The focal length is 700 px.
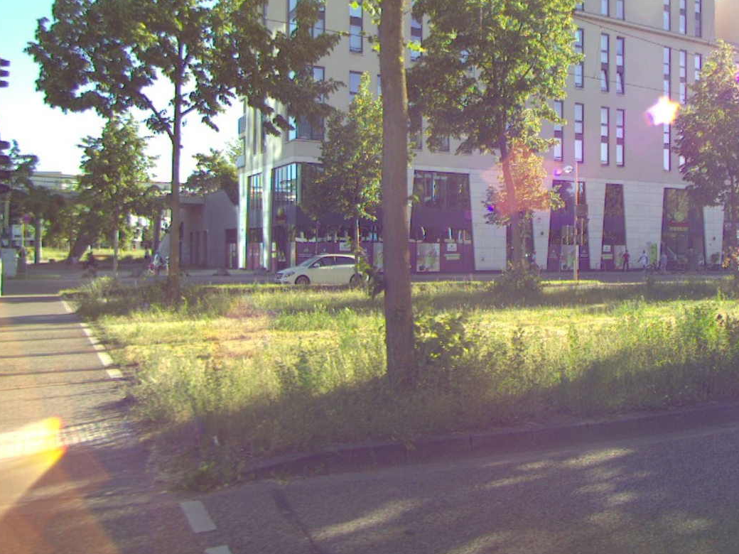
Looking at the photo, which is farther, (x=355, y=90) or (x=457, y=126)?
(x=355, y=90)

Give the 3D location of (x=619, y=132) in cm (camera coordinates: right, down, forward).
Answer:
(2050, -1140, 5556)

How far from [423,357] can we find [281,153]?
132 feet

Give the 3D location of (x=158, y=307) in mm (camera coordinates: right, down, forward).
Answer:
(-4216, 567, 14458)

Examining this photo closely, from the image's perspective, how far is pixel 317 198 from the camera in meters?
30.6

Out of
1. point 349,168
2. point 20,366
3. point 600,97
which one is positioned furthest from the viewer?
point 600,97

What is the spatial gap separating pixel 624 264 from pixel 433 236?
17.3 m

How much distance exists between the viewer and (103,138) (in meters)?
26.3

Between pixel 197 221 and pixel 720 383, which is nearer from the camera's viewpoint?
pixel 720 383

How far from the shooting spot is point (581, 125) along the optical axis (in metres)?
53.7

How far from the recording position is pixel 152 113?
15769 mm

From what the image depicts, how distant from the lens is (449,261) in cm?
4899

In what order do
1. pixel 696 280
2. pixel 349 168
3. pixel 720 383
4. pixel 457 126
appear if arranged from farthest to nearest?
pixel 349 168 → pixel 696 280 → pixel 457 126 → pixel 720 383

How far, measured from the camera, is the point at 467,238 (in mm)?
49537

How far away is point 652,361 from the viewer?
698 cm

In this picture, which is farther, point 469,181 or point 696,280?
point 469,181

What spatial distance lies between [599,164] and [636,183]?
14.3 feet

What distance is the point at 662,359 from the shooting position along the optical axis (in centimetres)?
682

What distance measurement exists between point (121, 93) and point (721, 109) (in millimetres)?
19569

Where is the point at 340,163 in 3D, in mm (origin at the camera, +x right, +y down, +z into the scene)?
(-1203, -4617, 29365)

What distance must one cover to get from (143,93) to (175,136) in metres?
1.15

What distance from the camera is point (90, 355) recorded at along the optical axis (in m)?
8.51

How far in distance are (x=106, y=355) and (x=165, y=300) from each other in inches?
279
